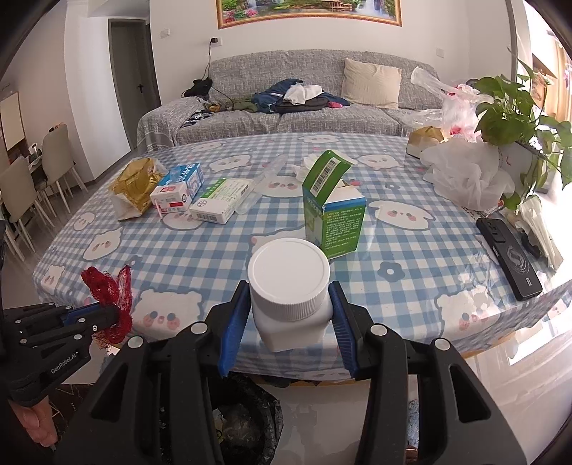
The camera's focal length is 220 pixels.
The grey sofa at <322, 118> is at a depth of 1.025 meters.
The distance from the camera to the white bottle at <290, 286> is 0.089 meters.
Seen from the camera, the bin bag at <243, 415> lies at a depth of 0.405 meters.
